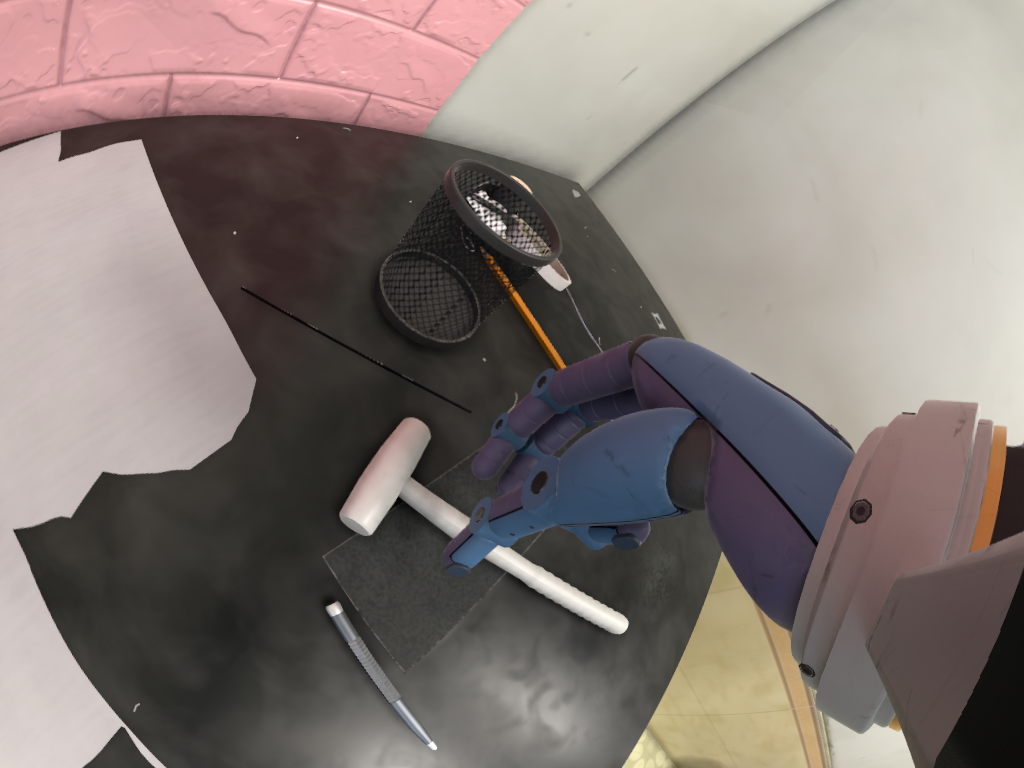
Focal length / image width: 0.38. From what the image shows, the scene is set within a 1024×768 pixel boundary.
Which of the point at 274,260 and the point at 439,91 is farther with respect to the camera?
the point at 439,91

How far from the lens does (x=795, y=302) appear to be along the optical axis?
0.56m

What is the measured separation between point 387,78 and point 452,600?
435 millimetres

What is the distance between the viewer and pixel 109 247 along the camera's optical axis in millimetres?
123

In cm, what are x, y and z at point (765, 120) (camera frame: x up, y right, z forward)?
(48.2, 46.4, 48.4)

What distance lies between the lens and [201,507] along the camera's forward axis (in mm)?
124

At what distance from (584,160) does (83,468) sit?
770 millimetres

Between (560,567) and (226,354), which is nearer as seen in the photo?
(226,354)

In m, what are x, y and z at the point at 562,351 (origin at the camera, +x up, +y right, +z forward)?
(0.030, 0.047, 0.354)

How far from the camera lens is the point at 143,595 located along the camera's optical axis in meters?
0.09

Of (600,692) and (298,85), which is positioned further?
(298,85)

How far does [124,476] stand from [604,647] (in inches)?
11.90

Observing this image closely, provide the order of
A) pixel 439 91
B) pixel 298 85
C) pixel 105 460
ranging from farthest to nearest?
pixel 439 91, pixel 298 85, pixel 105 460

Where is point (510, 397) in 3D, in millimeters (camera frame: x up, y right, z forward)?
(-10, -1, 282)

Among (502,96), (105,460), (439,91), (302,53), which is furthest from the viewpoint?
(502,96)

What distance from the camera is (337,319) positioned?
0.21 meters

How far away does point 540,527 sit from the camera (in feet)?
0.43

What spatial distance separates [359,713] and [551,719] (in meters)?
0.12

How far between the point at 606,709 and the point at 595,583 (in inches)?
3.91

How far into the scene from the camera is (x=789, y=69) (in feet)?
1.35

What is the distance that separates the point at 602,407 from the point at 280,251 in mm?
213

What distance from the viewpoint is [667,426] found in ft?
0.28

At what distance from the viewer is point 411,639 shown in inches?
6.18
